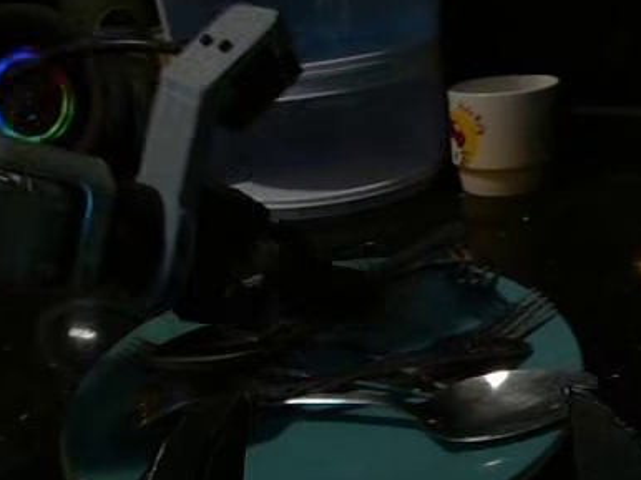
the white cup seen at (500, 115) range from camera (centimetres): 50.1
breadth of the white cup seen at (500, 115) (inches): 3.0
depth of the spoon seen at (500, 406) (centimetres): 25.1
